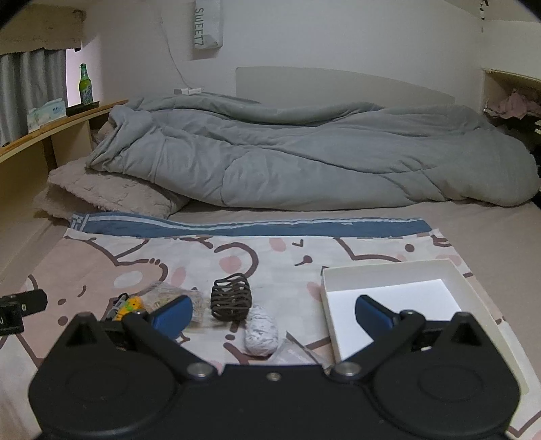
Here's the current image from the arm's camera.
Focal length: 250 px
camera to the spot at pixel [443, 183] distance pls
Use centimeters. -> about 68.5 cm
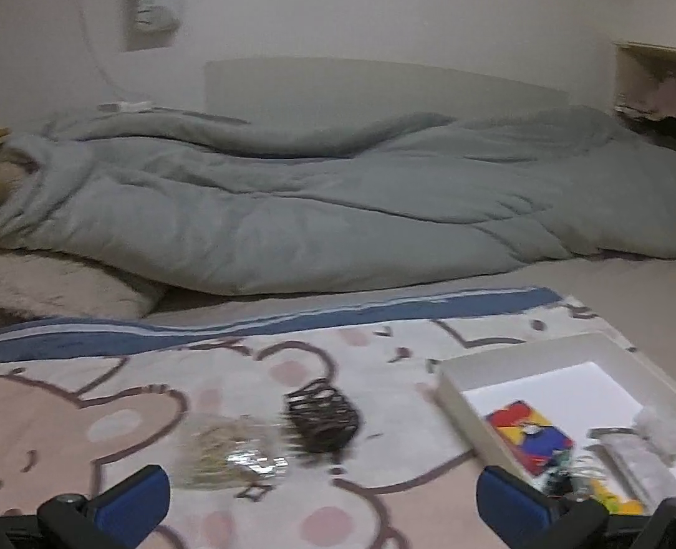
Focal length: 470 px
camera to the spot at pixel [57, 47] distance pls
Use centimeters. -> about 96.5 cm
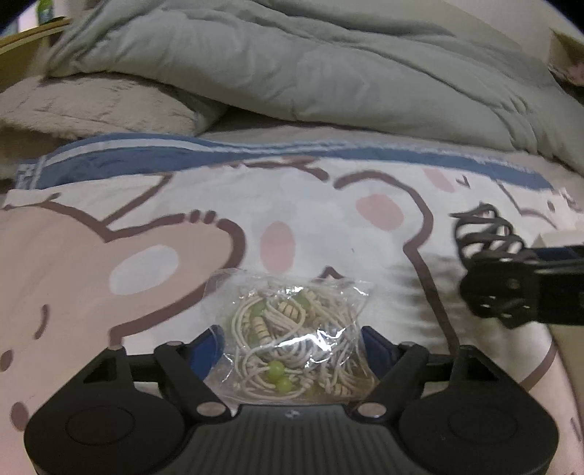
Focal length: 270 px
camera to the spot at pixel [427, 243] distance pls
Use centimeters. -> about 22.4 cm
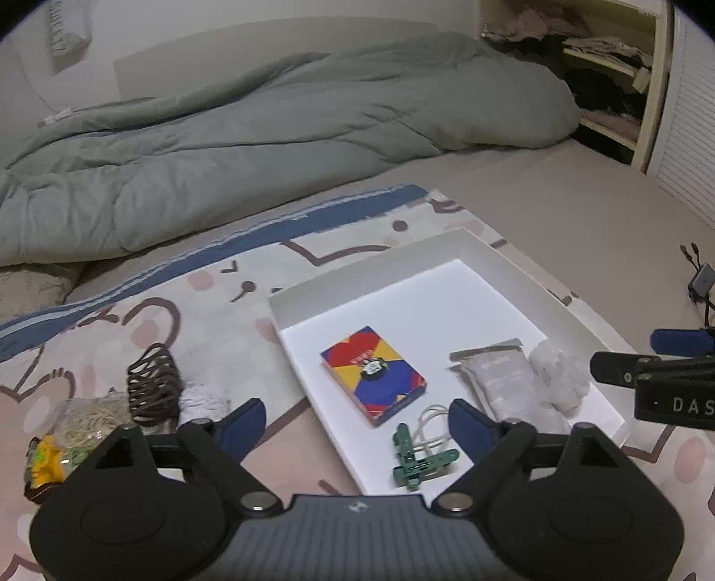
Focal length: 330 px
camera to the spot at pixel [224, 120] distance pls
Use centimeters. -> about 55.0 cm
